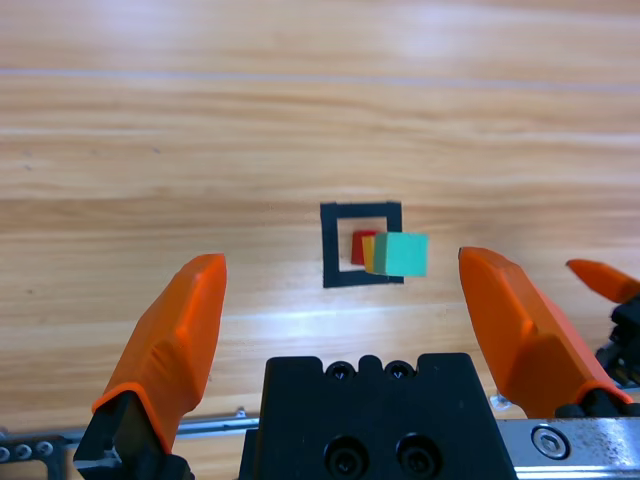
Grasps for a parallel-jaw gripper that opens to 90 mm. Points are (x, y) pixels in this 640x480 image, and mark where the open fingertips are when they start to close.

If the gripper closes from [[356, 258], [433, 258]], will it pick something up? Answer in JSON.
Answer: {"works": true}

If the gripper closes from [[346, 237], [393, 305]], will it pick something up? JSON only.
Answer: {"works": false, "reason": "slips"}

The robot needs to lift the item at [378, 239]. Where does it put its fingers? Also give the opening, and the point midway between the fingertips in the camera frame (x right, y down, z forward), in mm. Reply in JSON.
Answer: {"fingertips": [[393, 213], [393, 295]], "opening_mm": 82, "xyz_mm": [74, 11, 390]}

